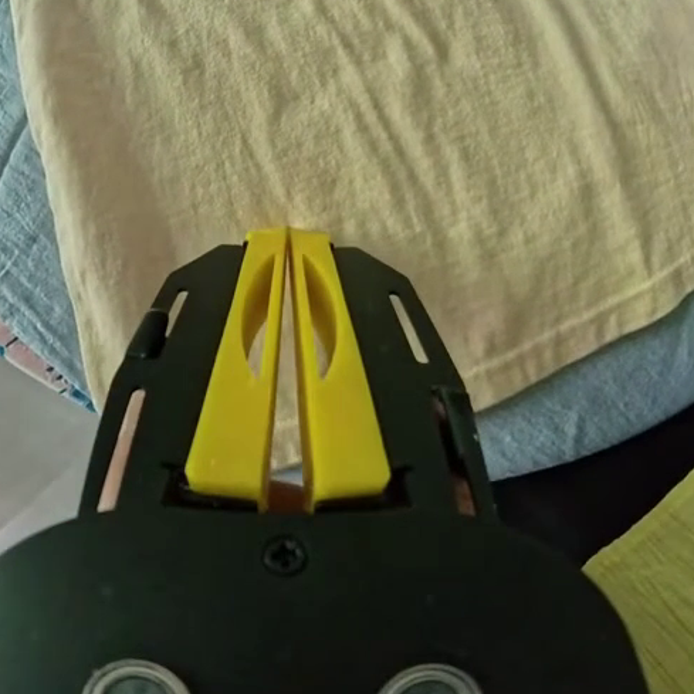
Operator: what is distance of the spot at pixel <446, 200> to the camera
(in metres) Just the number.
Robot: 0.185
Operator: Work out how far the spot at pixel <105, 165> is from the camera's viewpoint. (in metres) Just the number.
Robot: 0.167
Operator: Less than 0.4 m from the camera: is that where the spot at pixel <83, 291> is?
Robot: yes
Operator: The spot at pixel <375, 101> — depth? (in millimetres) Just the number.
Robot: 170
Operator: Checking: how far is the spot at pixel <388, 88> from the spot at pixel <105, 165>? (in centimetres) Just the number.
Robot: 15.4
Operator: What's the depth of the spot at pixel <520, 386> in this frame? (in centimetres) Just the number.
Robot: 21.0
